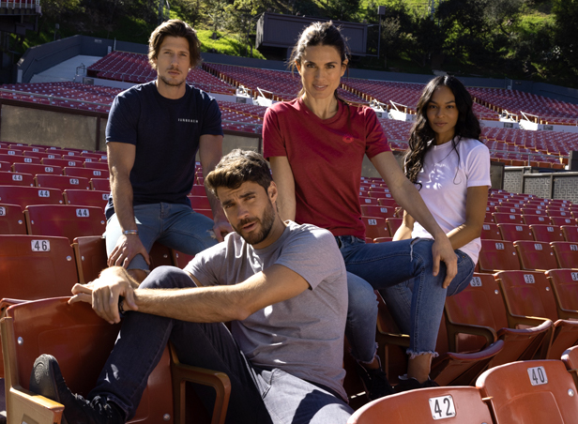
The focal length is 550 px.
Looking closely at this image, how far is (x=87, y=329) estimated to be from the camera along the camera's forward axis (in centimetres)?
159

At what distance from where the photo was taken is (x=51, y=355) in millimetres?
1414

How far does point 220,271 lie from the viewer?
189 centimetres

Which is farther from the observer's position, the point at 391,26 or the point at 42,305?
the point at 391,26

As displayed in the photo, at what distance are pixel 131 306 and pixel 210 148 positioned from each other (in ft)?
4.09

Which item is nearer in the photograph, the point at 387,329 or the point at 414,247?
the point at 414,247

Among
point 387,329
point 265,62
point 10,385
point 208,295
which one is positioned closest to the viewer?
point 10,385

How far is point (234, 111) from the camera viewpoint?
18.6m

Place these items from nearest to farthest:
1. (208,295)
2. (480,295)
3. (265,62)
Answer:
(208,295) < (480,295) < (265,62)

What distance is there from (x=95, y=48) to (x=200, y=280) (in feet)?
110

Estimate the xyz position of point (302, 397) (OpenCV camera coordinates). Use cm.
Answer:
(4, 53, 157)

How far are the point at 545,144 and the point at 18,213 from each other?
1913cm

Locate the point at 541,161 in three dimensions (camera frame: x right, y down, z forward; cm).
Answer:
(674, -134, 1467)

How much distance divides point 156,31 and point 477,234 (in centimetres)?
169

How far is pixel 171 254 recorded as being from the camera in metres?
2.81

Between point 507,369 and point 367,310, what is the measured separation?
566mm

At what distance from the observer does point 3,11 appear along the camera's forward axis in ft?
67.0

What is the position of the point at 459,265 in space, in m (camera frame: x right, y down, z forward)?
(0.69, 0.21, 2.23)

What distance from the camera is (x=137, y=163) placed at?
258 cm

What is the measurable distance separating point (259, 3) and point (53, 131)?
36.0 m

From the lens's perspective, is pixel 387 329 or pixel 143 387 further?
pixel 387 329

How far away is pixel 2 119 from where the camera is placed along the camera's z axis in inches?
340

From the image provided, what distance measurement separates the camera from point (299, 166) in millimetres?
2139
